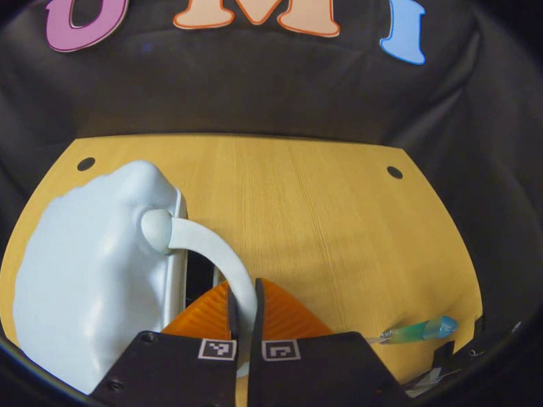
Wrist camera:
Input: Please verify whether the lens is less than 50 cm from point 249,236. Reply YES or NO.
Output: YES
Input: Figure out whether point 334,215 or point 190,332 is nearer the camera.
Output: Point 190,332
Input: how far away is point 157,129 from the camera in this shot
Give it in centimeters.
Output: 46.3 cm
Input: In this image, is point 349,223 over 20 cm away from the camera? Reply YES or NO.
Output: YES
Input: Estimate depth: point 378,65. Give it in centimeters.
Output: 36.5 cm
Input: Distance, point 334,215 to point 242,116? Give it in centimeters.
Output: 32.4 cm
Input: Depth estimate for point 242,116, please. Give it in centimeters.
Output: 47.0 cm
